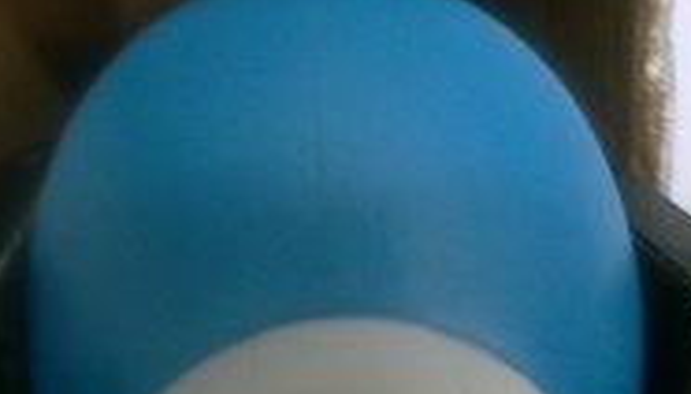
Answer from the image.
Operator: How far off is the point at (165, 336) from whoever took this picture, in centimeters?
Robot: 6.8
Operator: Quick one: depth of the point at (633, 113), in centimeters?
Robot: 11.2
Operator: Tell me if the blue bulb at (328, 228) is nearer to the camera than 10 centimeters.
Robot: yep
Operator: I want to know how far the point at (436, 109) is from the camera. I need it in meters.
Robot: 0.074
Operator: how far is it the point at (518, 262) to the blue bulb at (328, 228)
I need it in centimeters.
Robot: 1.7
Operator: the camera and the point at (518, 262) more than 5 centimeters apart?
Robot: yep
